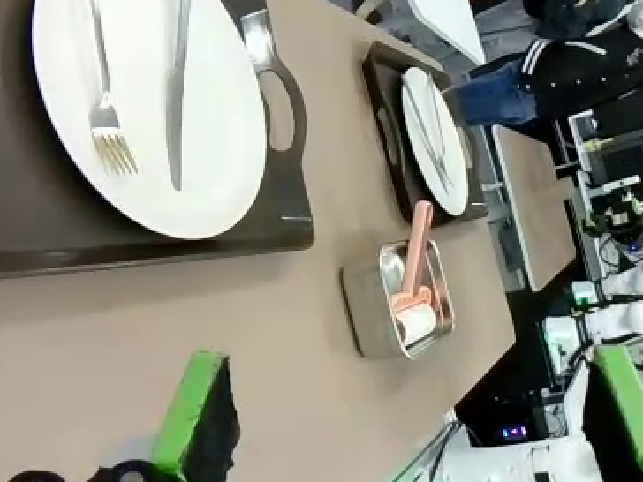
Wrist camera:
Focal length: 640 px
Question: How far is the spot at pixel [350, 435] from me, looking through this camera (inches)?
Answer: 24.8

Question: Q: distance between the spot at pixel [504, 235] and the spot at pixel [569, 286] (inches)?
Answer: 30.5

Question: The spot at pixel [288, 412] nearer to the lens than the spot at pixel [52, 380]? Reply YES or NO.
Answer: NO.

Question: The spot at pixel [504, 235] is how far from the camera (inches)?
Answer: 82.1

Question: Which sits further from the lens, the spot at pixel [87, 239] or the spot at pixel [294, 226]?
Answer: spot at pixel [294, 226]

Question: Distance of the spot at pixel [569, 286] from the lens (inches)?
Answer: 104.7

